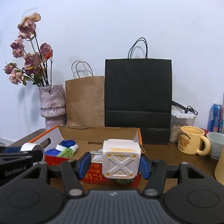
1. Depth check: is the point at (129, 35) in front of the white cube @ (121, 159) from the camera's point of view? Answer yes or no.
no
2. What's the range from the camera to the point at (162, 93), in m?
around 0.439 metres
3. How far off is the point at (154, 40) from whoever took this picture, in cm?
around 50.7 centimetres
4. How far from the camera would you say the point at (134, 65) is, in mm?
around 452 millimetres
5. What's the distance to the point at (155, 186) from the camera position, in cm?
around 5.8 centimetres
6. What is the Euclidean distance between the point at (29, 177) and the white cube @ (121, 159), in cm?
around 8.9 centimetres
